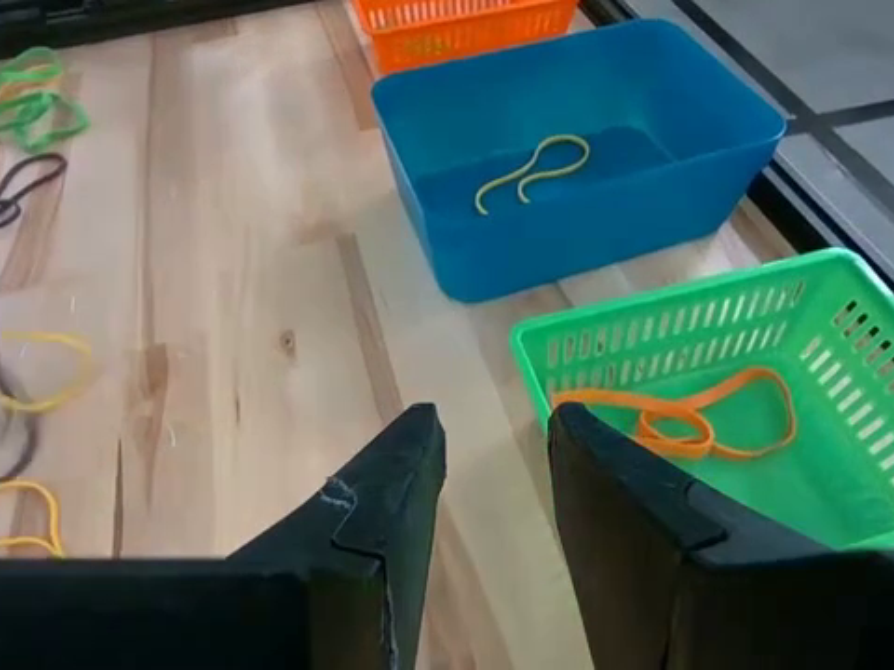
Which half of the picture (right or left) would you mask so that the part of the green basket at pixel (785, 402) disappears? -> Right.
Sweeping your eyes across from the left edge, would the green basket at pixel (785, 402) be seen before or after the midpoint? -> After.
